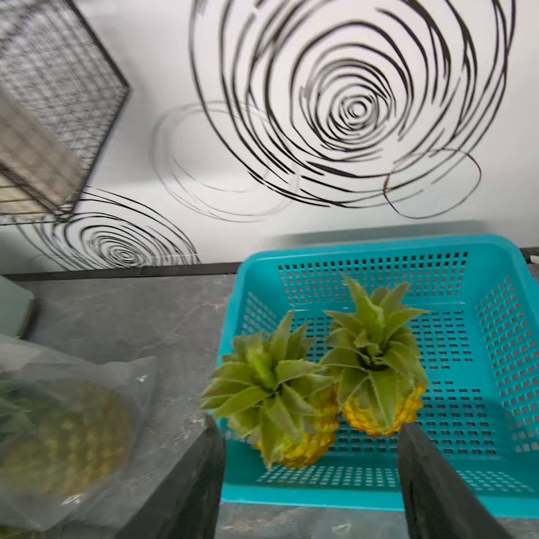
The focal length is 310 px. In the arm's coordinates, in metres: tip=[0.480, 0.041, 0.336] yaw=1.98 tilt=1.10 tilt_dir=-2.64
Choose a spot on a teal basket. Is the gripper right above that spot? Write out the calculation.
Teal basket: at (505, 418)
Spot straight below the gripper: (360, 482)
Error right in the picture: about 0.167 m
Error up in the picture: about 0.061 m
Picture right, in the arm's axes = (cos(yaw), sin(yaw)) = (cos(1.98), sin(1.98)) = (-0.398, 0.917)
Picture up, in the arm's axes = (-sin(yaw), cos(yaw)) = (-0.917, -0.398)
Move = error right * picture right + error up * picture up = 0.167 * (-0.398, 0.917) + 0.061 * (-0.917, -0.398) = (-0.122, 0.129) m
New position = tip + move = (0.480, 0.041) + (-0.122, 0.129) = (0.358, 0.170) m
Distance to move = sqrt((-0.122)^2 + 0.129^2) = 0.178 m
Lined up (within 0.02 m)? 0.178 >= 0.02, so no
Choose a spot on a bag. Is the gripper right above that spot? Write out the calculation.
Bag: at (9, 424)
Spot straight below the gripper: (360, 482)
Error right in the picture: about -0.304 m
Error up in the picture: about 0.037 m
Picture right, in the arm's axes = (cos(yaw), sin(yaw)) = (cos(1.98), sin(1.98)) = (-0.398, 0.917)
Picture up, in the arm's axes = (-sin(yaw), cos(yaw)) = (-0.917, -0.398)
Move = error right * picture right + error up * picture up = -0.304 * (-0.398, 0.917) + 0.037 * (-0.917, -0.398) = (0.087, -0.293) m
New position = tip + move = (0.480, 0.041) + (0.087, -0.293) = (0.567, -0.252) m
Distance to move = sqrt(0.087^2 + (-0.293)^2) = 0.306 m
Lined up (within 0.02 m)? 0.306 >= 0.02, so no
